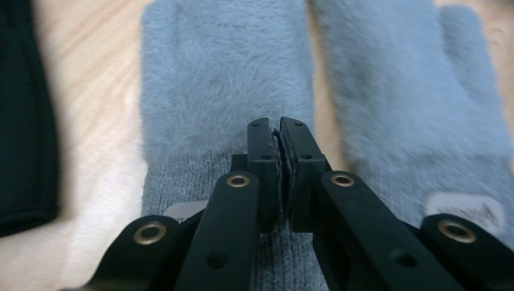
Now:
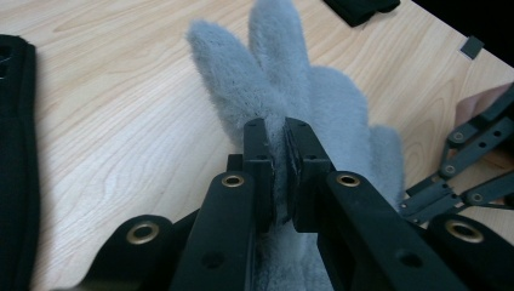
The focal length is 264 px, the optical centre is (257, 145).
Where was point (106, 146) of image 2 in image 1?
[118, 60]
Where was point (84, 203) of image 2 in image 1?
[102, 121]
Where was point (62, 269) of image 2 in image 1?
[89, 190]
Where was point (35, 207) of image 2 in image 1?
[49, 125]
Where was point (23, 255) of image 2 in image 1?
[44, 172]
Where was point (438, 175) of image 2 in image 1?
moved
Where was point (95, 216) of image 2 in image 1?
[116, 134]
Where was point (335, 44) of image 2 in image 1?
out of view
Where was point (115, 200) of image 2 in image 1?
[136, 117]
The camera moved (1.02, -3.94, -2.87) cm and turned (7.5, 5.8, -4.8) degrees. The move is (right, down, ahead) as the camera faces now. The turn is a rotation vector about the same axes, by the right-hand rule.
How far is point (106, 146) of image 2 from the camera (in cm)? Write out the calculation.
In image 1: (118, 60)
Lens distortion: small
With the camera's turn undone = (118, 60) rotated by (-7.5, -5.8, 4.8) degrees = (94, 80)
Shift in y = 80 - 146 = -66 px
Pixels from centre = 80 - 145 = -65 px
Depth = (focal length * move down - pixels from centre * move ahead) / shift = (264 * (-3.94) - (-65) * (-2.87)) / (-66) = (-1040.16 - 186.55) / (-66) = -1226.71 / (-66) = 18.6 cm
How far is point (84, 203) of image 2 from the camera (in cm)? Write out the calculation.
In image 1: (102, 121)
Lens distortion: small
With the camera's turn undone = (102, 121) rotated by (-7.5, -5.8, 4.8) degrees = (66, 140)
Shift in y = 140 - 203 = -63 px
Pixels from centre = 140 - 145 = -5 px
Depth = (focal length * move down - pixels from centre * move ahead) / shift = (264 * (-3.94) - (-5) * (-2.87)) / (-63) = (-1040.16 - 14.35) / (-63) = -1054.51 / (-63) = 16.7 cm
